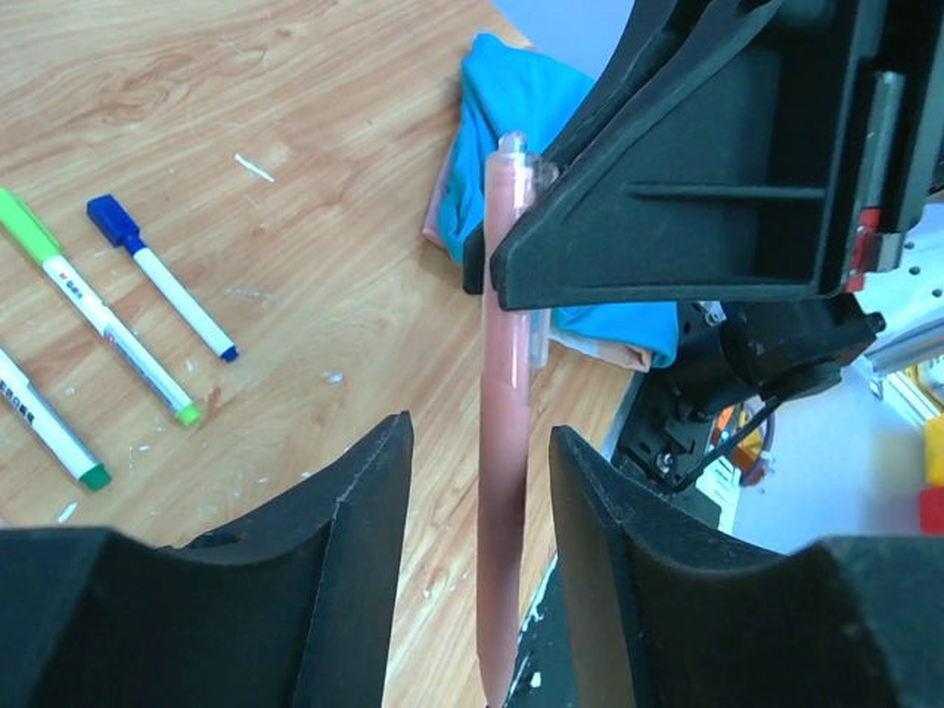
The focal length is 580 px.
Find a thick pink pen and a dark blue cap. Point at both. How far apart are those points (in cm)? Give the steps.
Thick pink pen: at (512, 170), depth ~ 11.9 cm
Dark blue cap: at (115, 224), depth ~ 28.5 cm
Offset across the image ~ 19.1 cm
Depth offset = 28.5 - 11.9 = 16.6 cm
Straight-line distance = sqrt(offset across the image**2 + depth offset**2) = sqrt(19.1**2 + 16.6**2) = 25.3 cm
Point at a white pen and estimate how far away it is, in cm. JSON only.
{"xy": [18, 391], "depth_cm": 23.7}
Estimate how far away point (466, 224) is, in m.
0.377
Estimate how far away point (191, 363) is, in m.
0.287
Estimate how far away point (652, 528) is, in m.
0.080
